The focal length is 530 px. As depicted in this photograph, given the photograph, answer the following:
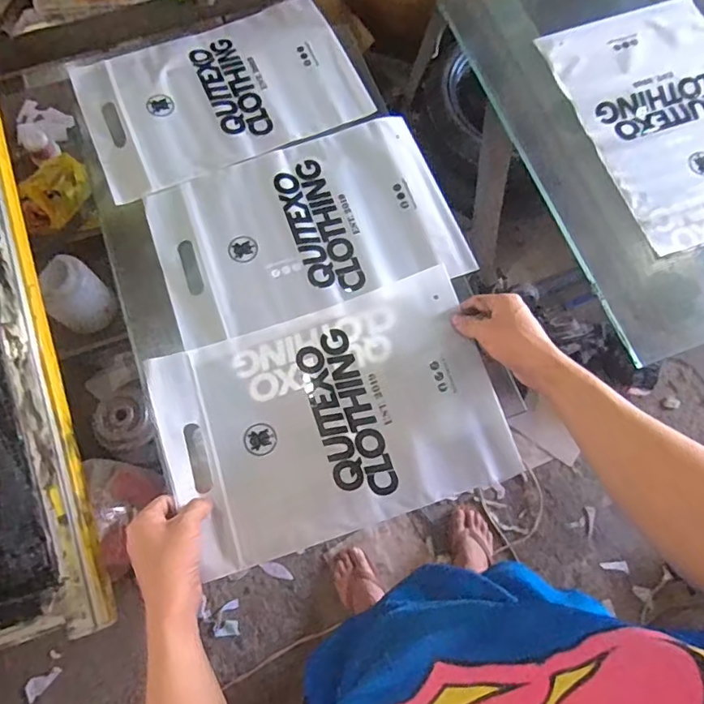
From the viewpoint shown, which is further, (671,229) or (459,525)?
(459,525)

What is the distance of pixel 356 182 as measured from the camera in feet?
2.256

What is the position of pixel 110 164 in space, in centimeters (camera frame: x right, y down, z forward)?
(-31.5, -24.5, 69.3)

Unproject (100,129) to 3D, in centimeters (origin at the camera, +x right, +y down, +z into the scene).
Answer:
(-33.7, -29.8, 71.0)

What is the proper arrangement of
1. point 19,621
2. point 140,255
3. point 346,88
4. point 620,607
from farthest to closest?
point 620,607 > point 346,88 > point 140,255 > point 19,621

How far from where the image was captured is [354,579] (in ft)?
4.326

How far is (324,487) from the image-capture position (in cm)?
57.7

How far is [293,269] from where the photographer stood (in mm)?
655

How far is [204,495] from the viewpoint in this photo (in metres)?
0.559

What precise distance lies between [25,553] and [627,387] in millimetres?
1378

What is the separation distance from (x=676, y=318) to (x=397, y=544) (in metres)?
0.963

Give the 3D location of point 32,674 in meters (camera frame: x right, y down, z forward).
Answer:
(-0.771, 0.777, 1.280)

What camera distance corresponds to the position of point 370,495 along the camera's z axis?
0.578 metres

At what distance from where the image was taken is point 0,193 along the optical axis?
0.618 m

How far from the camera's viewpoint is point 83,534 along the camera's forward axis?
0.542 meters

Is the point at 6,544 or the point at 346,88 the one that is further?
the point at 346,88

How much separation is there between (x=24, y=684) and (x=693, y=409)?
72.50 inches

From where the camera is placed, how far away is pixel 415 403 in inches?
23.73

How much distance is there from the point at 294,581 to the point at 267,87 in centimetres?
114.0

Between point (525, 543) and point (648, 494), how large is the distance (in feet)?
3.411

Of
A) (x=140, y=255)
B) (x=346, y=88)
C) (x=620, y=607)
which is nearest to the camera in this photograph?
(x=140, y=255)

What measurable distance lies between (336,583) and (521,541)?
49.4 centimetres
